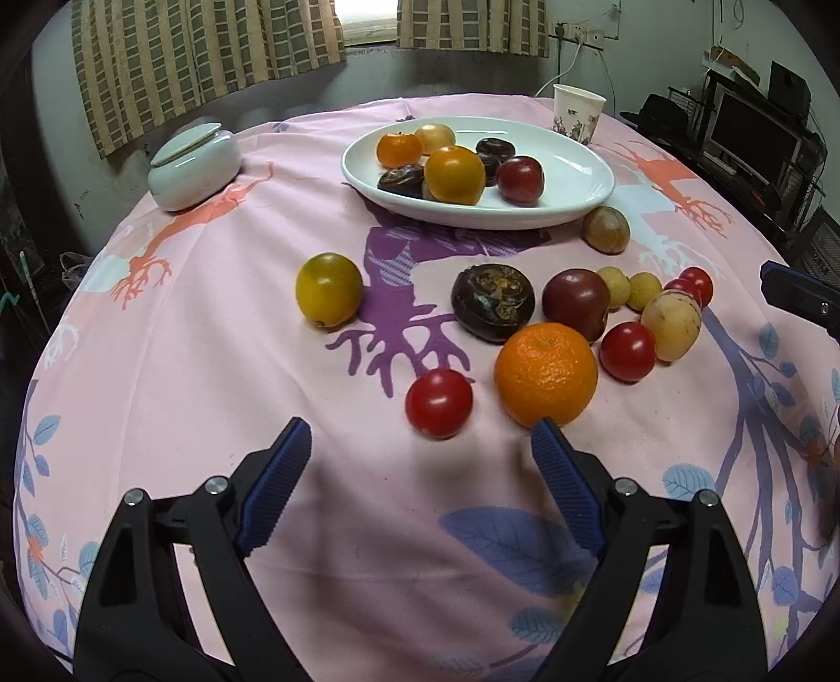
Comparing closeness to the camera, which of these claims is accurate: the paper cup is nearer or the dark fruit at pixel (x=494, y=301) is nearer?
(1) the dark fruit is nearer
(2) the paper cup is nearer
1
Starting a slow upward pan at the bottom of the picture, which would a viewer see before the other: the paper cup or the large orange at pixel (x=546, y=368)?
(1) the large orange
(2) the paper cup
1
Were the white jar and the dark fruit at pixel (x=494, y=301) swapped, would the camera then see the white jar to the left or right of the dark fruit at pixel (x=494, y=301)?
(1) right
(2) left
1
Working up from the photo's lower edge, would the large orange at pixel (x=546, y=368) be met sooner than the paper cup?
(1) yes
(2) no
1
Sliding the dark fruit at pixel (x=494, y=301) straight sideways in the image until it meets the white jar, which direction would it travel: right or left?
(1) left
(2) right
1
